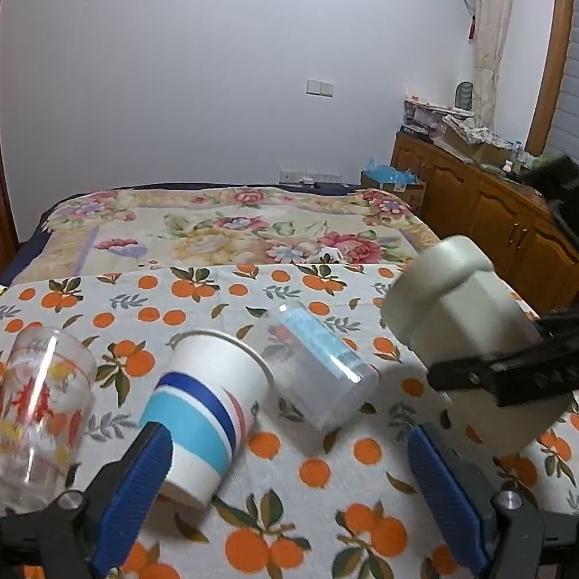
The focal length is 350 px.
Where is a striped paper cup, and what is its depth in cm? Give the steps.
Position in the image: (213, 388)
Edge pixels: (152, 393), (244, 438)
Apparent size = √((244 - 152)² + (438 - 393)²) = 102 px
Physical size ≈ 5.5 cm
Distance from the camera = focal length · physical size / apparent size = 350 · 5.5 / 102 = 18.9 cm
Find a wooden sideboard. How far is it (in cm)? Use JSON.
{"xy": [503, 216], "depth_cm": 137.9}
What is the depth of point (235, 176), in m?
2.003
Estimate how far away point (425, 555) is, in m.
0.175
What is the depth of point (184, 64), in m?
1.438
